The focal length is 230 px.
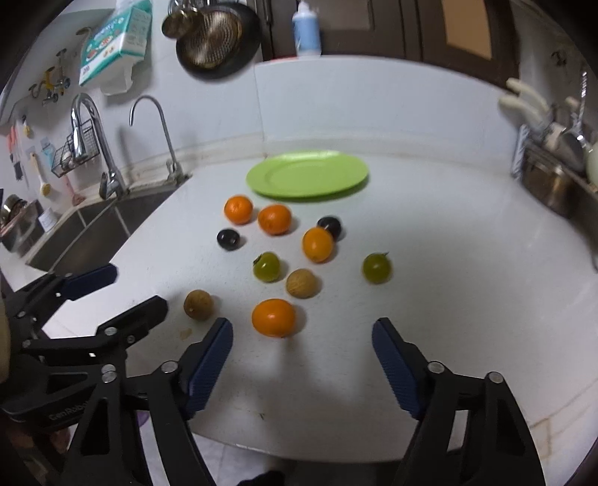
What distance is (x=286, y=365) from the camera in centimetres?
15.8

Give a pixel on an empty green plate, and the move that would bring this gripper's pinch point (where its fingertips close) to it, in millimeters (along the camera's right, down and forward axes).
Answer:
(307,173), offset (8, -189, 275)

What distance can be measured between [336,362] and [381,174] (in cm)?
36.1

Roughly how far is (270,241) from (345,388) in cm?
18.3

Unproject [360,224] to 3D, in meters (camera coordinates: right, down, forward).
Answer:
(0.074, -0.041, 0.282)

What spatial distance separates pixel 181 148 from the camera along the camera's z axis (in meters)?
0.534

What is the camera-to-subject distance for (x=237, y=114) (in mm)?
468

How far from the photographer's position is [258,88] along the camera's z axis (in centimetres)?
42.1

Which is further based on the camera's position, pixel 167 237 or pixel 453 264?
pixel 167 237

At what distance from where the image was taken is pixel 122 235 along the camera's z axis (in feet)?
1.884

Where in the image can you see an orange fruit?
(274, 316)

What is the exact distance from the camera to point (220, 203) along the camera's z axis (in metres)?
0.360

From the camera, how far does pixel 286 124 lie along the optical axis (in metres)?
0.481

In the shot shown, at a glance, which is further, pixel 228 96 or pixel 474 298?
pixel 228 96

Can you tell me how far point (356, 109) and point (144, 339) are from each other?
22.12 inches

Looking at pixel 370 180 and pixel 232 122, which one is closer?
pixel 370 180

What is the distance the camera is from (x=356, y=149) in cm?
48.8

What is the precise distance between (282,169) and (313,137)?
0.140 metres

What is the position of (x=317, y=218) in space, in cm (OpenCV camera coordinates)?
(2.0, -4.9, 29.6)
